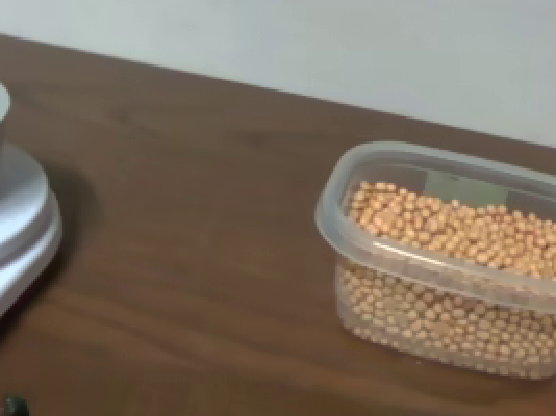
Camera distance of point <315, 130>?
55.5 centimeters.
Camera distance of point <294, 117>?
57.1 centimeters.
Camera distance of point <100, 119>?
53.2 centimeters.
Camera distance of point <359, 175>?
36.6 centimeters.
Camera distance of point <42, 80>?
58.4 centimeters.
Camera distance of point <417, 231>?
34.6 centimeters.
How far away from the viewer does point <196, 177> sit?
47.3 centimeters.
